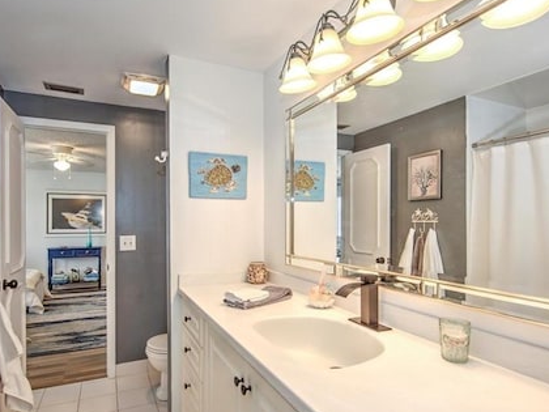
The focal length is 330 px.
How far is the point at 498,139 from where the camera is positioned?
98 cm

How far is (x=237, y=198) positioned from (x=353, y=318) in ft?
3.59

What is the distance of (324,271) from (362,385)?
78 centimetres

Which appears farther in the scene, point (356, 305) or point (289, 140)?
point (289, 140)

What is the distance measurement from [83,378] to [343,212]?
250cm

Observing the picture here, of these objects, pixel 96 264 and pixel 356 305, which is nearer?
pixel 356 305

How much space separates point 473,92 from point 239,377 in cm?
114

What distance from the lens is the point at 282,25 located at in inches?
67.6

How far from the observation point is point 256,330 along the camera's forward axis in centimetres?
121

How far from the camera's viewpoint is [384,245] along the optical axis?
1329mm

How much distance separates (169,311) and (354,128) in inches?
56.0

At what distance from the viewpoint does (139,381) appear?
2499 millimetres

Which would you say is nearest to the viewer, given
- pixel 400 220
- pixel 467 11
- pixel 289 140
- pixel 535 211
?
pixel 535 211

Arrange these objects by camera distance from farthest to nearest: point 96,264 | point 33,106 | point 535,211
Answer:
point 96,264 → point 33,106 → point 535,211

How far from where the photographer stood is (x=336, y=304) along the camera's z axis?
150 centimetres

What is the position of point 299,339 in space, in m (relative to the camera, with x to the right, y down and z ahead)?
(0.10, 0.56, 1.35)

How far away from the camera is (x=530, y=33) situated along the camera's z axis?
926mm

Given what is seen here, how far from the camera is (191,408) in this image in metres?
1.54

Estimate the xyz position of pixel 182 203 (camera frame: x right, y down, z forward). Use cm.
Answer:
(-56, -1, 194)

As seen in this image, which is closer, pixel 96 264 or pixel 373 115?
pixel 373 115

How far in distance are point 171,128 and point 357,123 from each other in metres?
1.06

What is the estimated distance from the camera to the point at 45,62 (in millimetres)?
1998

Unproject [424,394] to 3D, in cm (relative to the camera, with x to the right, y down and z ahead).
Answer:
(33, 42, 73)
